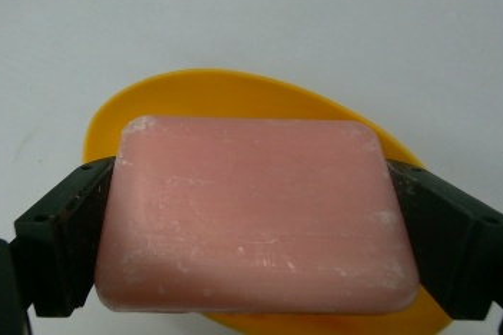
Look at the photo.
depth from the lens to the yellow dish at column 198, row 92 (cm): 12.3
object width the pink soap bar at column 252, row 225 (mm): 48
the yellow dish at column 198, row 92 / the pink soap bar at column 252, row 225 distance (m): 0.068
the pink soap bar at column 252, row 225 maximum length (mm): 72
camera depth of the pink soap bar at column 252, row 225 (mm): 73
